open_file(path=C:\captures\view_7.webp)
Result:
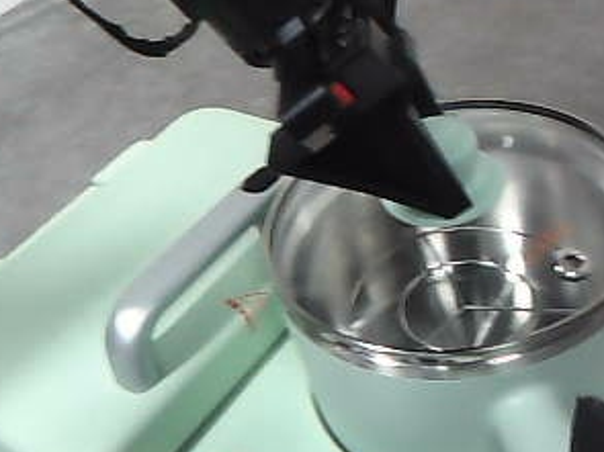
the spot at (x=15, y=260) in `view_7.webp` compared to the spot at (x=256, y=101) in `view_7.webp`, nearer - The spot at (x=15, y=260) in `view_7.webp`.
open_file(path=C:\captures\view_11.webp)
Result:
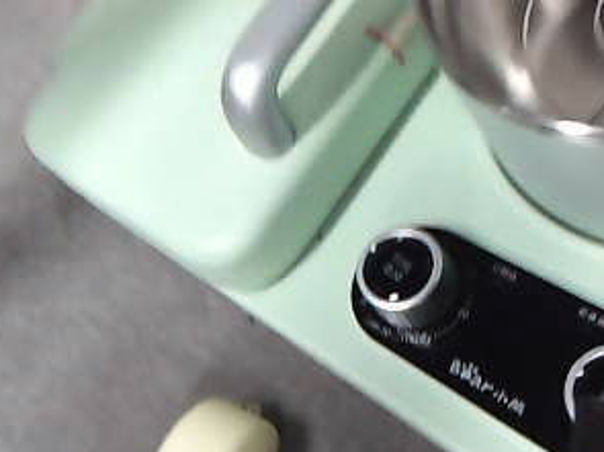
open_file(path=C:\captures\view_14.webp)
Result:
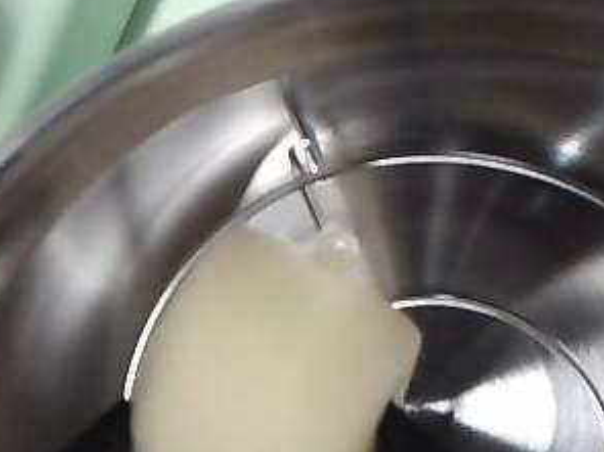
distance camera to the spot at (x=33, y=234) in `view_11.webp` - 52.7 centimetres.
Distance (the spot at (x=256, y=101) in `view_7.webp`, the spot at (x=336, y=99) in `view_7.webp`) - 44.2 centimetres.
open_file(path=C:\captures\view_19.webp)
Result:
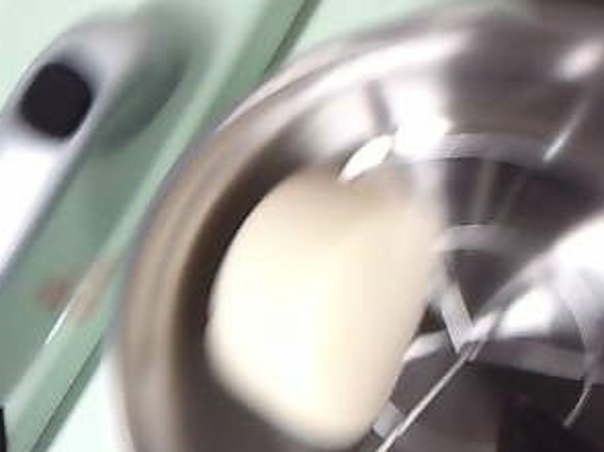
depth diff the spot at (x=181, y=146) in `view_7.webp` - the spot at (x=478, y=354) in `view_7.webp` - 23.7 centimetres.
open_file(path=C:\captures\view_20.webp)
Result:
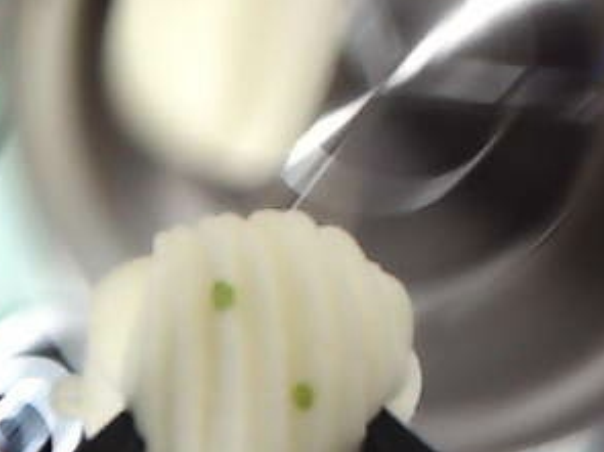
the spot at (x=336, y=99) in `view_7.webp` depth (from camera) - 32.8 centimetres.
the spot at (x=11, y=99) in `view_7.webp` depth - 86.4 centimetres.
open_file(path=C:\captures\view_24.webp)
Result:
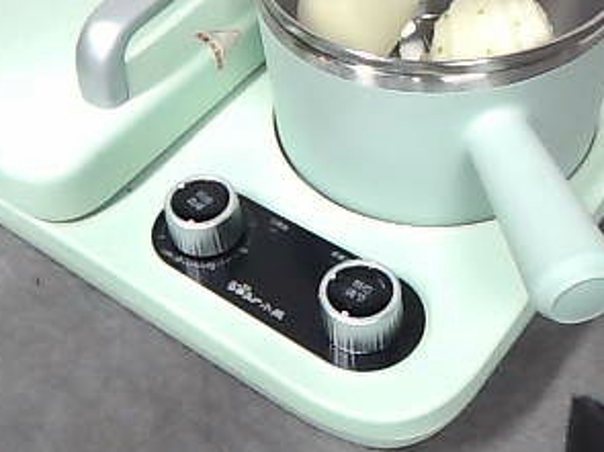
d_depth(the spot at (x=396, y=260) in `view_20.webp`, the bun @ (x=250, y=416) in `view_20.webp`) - 10.8 centimetres.
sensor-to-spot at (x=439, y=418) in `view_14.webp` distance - 16.4 centimetres.
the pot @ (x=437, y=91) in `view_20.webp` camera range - 22.4 centimetres.
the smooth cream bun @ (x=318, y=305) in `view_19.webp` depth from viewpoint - 20.4 centimetres.
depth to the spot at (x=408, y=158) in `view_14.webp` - 15.2 centimetres.
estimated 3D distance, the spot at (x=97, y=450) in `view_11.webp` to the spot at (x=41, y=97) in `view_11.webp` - 17.5 centimetres.
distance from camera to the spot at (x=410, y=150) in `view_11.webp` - 37.6 centimetres.
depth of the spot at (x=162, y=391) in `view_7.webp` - 42.7 centimetres.
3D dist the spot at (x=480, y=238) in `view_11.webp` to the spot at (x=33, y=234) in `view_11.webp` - 28.5 centimetres.
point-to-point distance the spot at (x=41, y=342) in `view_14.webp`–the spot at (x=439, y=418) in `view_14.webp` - 7.0 centimetres.
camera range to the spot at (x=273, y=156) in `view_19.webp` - 19.9 centimetres.
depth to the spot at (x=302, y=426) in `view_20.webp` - 11.3 centimetres.
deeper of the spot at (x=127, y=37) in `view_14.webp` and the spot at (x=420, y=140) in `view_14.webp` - The spot at (x=127, y=37) in `view_14.webp`.
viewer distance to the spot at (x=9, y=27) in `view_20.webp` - 16.6 centimetres.
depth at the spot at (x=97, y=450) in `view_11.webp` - 44.6 centimetres.
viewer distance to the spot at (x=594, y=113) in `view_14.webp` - 13.7 centimetres.
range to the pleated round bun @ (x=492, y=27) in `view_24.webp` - 39.0 centimetres.
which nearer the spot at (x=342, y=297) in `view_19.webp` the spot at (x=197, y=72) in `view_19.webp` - The spot at (x=342, y=297) in `view_19.webp`.
